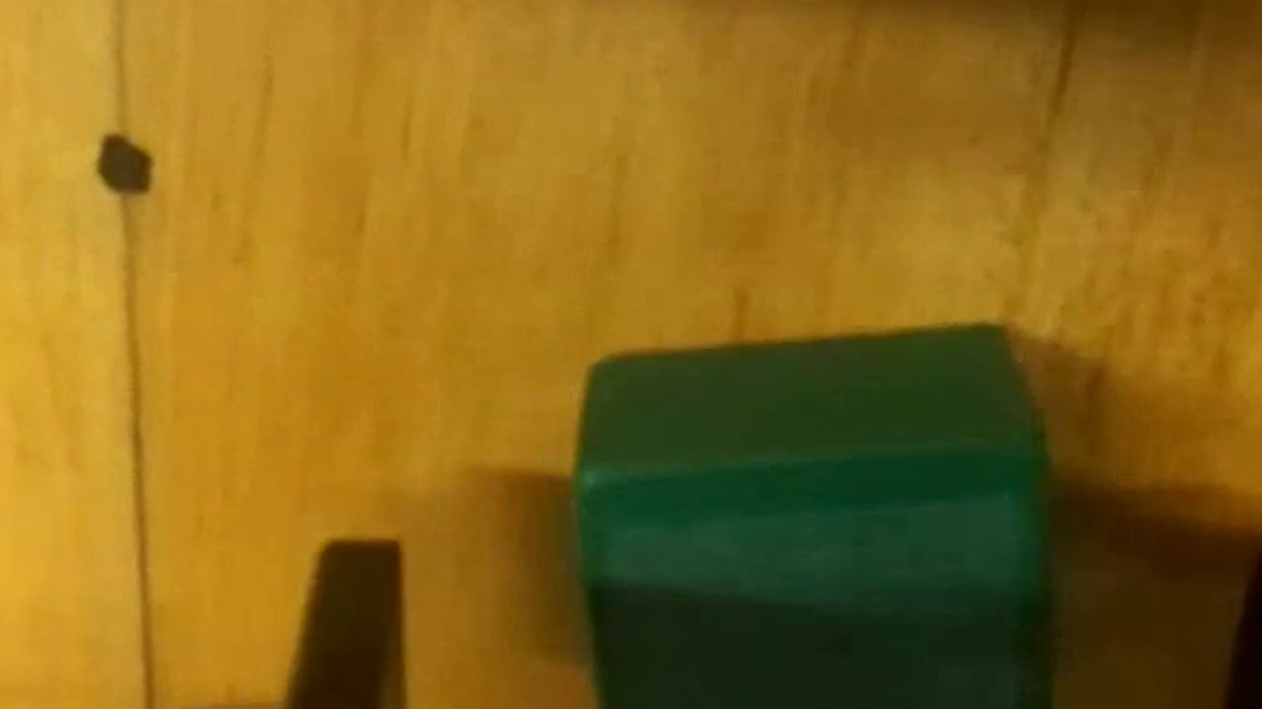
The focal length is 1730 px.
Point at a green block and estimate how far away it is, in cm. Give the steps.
Location: (811, 476)
Opposite edges: (584, 583), (1048, 563)
Apparent size = sqrt((1048 - 584)**2 + (583 - 563)**2) = 464 px
Actual size ~ 3.9 cm
Distance = focal length * actual size / apparent size = 1730 * 3.9 / 464 = 14.5 cm
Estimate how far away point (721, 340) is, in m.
0.17
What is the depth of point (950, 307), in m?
0.17
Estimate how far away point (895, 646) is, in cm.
14.9
